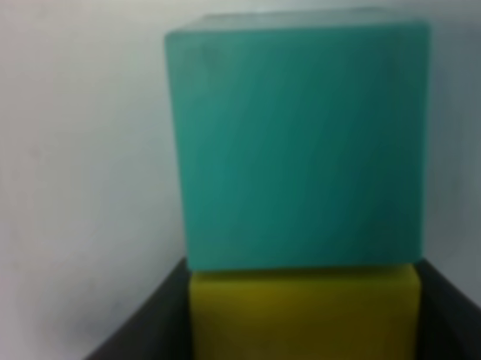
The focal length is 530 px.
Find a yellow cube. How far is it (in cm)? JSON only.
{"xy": [304, 312], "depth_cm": 10.3}
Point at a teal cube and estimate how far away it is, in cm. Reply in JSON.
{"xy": [297, 138], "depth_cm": 9.3}
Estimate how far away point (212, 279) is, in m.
0.103
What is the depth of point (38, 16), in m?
0.116
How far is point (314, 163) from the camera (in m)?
0.094
